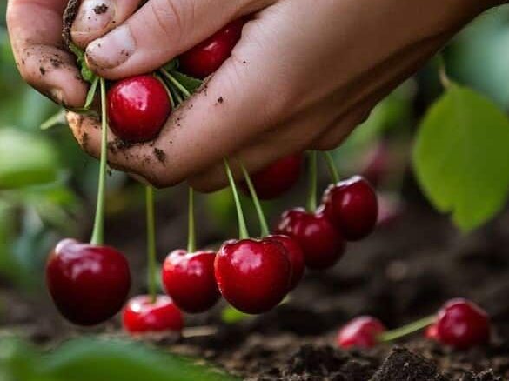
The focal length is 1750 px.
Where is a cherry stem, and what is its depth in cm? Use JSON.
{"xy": [101, 170], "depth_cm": 50.2}
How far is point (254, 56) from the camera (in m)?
0.53
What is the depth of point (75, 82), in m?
0.54
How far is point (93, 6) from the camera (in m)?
0.53
